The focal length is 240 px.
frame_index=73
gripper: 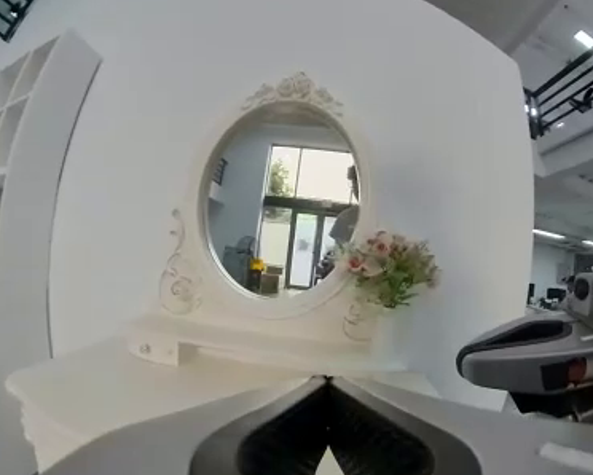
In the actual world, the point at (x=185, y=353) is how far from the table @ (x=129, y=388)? 16.8 centimeters
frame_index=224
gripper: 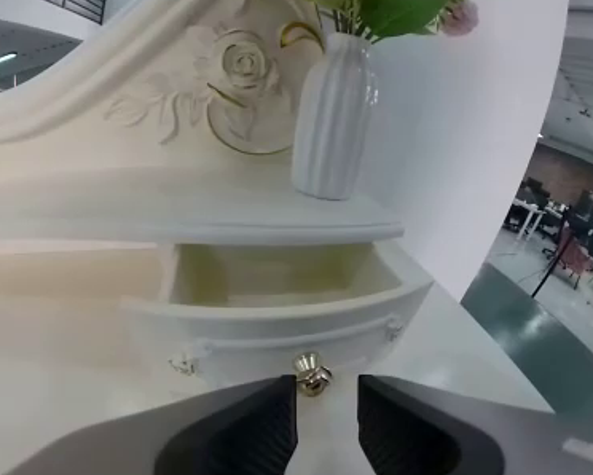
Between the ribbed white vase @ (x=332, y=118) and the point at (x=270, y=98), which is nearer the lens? the ribbed white vase @ (x=332, y=118)
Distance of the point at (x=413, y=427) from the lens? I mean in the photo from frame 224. 5.1 centimeters
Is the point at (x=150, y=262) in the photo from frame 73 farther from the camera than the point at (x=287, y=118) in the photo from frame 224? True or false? true
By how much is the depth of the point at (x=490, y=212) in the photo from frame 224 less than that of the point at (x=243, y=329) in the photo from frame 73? 17.8 centimeters
